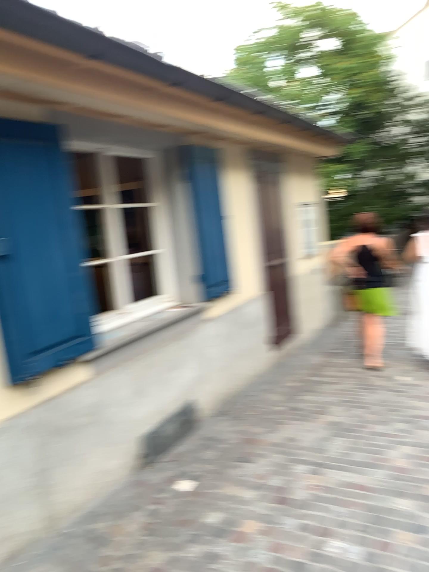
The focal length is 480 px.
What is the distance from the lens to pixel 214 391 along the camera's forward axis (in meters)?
4.16

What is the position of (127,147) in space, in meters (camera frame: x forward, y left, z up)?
(3.37, 0.62, 0.97)

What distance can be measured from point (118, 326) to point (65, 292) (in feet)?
2.21

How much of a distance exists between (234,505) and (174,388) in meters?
1.11

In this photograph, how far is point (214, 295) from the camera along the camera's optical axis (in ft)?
13.7

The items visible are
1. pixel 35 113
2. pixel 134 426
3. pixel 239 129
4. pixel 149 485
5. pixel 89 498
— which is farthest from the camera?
pixel 239 129

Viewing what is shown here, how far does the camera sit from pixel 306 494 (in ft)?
8.90

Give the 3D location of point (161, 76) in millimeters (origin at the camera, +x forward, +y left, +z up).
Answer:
(2748, 314, 1200)

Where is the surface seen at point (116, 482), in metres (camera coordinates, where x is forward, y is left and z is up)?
(2.91, 0.60, -1.21)

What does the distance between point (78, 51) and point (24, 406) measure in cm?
169

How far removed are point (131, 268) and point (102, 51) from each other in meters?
1.68

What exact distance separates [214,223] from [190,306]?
80 cm

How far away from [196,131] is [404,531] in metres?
3.11

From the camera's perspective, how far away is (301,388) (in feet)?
14.9

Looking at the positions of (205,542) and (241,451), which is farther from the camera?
(241,451)

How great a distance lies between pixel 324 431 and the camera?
140 inches

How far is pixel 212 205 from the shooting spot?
4180 mm

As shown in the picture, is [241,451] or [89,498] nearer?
[89,498]

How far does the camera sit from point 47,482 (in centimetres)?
244

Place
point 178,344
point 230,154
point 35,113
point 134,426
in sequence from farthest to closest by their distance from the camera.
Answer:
point 230,154 → point 178,344 → point 134,426 → point 35,113

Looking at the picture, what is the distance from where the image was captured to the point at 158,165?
12.4 feet

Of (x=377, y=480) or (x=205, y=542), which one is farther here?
(x=377, y=480)

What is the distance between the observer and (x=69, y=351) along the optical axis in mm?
2590
